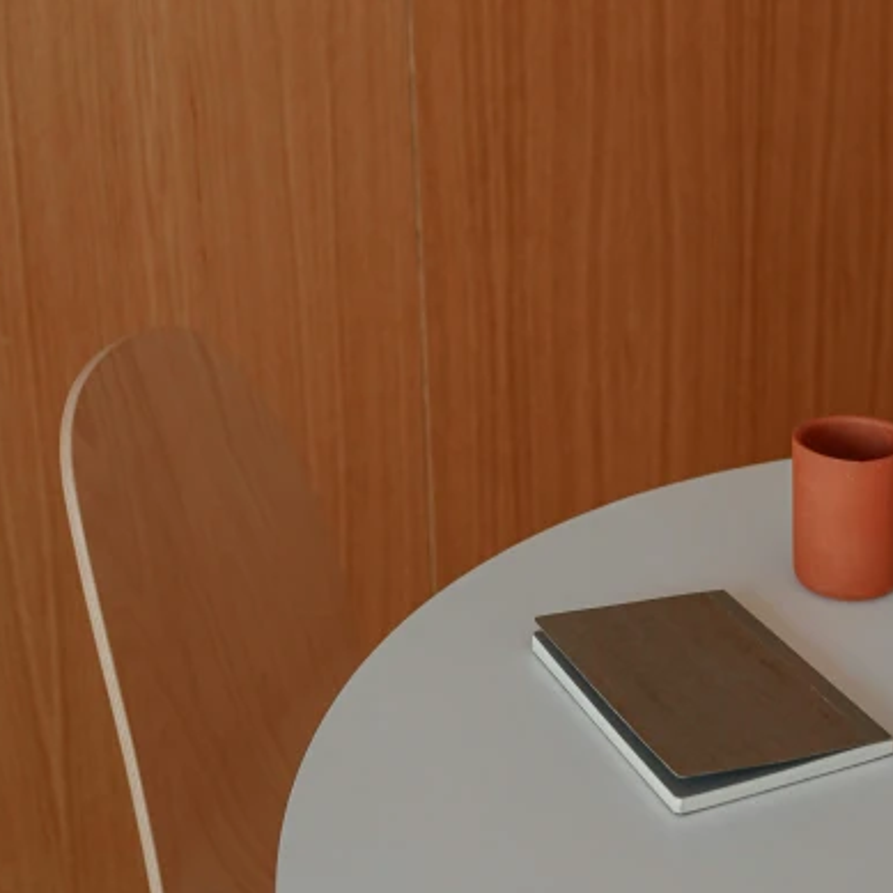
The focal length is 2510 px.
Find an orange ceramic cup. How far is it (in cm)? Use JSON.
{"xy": [850, 506], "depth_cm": 158.8}
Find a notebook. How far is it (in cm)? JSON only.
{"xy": [703, 696], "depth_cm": 148.7}
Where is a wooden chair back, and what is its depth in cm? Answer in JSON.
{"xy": [205, 634], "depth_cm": 174.3}
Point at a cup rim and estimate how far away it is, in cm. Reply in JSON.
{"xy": [852, 421], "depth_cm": 164.9}
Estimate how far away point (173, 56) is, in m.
2.23
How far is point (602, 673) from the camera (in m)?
1.50
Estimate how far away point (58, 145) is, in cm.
217.8
